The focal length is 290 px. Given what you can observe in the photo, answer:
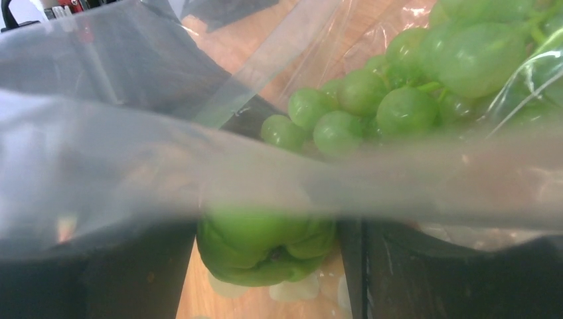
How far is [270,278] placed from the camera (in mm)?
120

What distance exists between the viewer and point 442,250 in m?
0.066

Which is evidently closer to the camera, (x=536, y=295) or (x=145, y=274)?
(x=536, y=295)

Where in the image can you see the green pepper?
(265, 249)

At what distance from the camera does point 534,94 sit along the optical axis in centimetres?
10.0

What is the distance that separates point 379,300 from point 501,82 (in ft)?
0.297

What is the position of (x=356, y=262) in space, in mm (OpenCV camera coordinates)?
(28, 38, 103)

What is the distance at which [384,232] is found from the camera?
0.084 metres

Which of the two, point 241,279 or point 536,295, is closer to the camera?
point 536,295

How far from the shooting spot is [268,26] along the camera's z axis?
0.257 meters

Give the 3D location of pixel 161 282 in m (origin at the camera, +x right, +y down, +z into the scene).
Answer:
(-0.041, 0.043, 0.099)

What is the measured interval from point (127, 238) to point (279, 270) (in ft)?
0.208

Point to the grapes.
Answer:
(359, 106)

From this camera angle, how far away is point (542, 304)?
0.034 m

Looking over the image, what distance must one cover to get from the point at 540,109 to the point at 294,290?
141 millimetres

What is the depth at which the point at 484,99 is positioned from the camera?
0.358 ft

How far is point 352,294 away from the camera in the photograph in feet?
0.362

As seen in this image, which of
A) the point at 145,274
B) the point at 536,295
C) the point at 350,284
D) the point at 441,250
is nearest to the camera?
the point at 536,295

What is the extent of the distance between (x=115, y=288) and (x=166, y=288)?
3.4 centimetres
